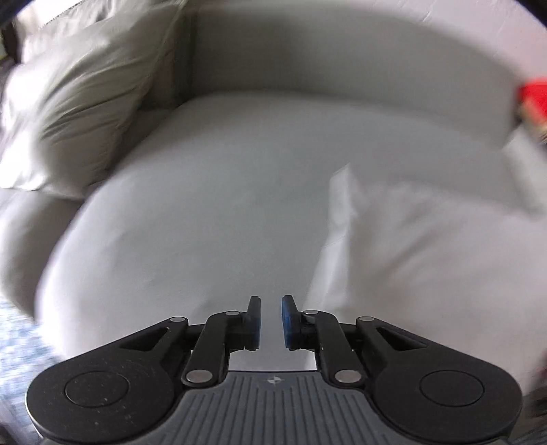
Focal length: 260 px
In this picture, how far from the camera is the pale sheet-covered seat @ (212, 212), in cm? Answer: It's about 33.3cm away.
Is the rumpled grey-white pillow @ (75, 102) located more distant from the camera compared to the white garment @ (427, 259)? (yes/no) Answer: Yes
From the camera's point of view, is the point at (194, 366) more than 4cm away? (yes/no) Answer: Yes
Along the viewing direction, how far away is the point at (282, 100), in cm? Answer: Close to 55.3cm.
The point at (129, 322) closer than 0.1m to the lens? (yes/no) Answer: No
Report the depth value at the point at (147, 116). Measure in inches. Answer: 17.7in or so.
